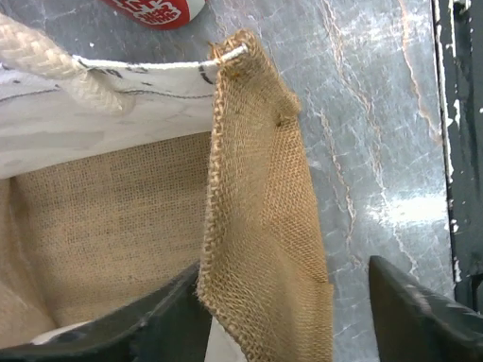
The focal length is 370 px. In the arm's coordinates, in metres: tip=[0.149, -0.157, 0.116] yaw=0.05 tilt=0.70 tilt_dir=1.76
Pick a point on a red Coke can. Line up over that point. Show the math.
Red Coke can: at (162, 8)
Spot straight below the gripper: (309, 215)
Offset right in the picture: about -0.080 m
Offset up in the picture: about 0.122 m
Picture right, in the arm's axes = (cos(yaw), sin(yaw)) = (cos(0.05), sin(0.05)) = (0.999, 0.050)
Picture up, in the arm's axes = (-sin(yaw), cos(yaw)) = (-0.050, 0.999)
Move = offset right * picture right + offset up * picture up = -0.080 * (0.999, 0.050) + 0.122 * (-0.050, 0.999) = (-0.086, 0.118) m
New position = tip + move = (0.149, -0.157) + (-0.086, 0.118) = (0.063, -0.039) m
Distance to move = sqrt((-0.086)^2 + 0.118^2) = 0.146 m
Already lined up (within 0.02 m)? 0.146 >= 0.02, so no
